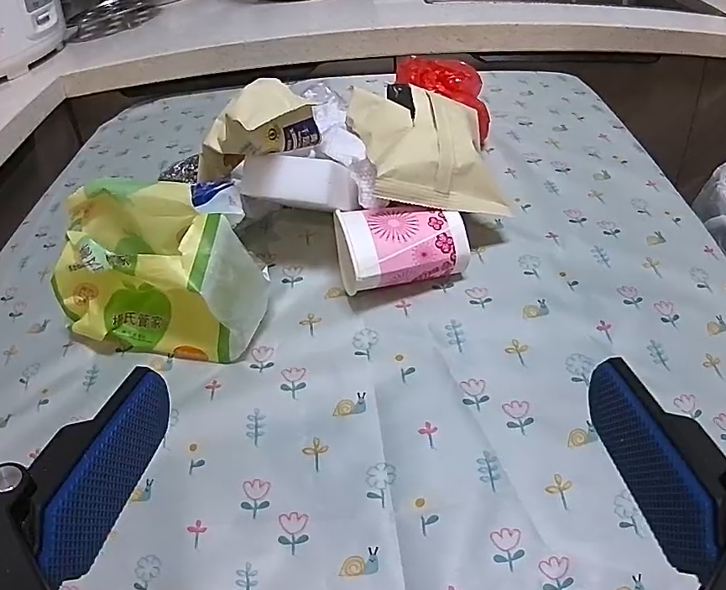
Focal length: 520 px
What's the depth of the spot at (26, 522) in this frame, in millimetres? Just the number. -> 65
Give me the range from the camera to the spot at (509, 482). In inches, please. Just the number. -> 10.0
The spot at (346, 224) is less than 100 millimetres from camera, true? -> nope
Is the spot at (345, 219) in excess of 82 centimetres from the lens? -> nope
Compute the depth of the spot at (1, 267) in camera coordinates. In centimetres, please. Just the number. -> 42.7
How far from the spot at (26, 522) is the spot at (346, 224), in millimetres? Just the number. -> 286
